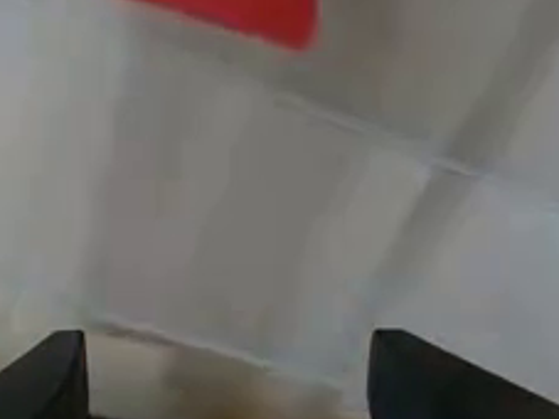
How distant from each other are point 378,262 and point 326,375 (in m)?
0.045

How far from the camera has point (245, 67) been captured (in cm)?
18.4

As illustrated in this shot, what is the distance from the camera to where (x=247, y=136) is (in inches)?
7.64

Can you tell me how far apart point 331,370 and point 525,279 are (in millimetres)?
62

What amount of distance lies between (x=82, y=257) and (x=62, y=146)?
3.4 centimetres

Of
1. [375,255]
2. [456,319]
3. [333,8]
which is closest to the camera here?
[333,8]

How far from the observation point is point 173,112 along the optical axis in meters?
0.187

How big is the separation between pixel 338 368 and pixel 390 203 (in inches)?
2.42

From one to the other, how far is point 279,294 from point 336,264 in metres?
0.018

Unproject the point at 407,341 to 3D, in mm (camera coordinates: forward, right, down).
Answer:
(103, 16, 17)

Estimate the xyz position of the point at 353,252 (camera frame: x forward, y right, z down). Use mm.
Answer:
(221, 19, 12)

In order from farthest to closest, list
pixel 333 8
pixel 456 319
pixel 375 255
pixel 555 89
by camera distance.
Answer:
pixel 456 319, pixel 375 255, pixel 555 89, pixel 333 8

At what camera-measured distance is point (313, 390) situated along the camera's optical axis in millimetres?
252

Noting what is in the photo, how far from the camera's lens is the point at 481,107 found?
202 millimetres

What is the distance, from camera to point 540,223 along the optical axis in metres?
0.227

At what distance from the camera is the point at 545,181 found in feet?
0.717

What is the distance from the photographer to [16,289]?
20.9 cm

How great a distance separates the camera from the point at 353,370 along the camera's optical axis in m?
0.249

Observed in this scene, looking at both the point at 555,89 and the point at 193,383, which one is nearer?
the point at 555,89

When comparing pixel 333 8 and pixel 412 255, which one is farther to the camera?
pixel 412 255

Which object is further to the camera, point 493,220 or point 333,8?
point 493,220

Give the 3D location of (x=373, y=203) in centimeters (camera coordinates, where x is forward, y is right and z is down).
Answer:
(21.2, 2.3, -0.1)
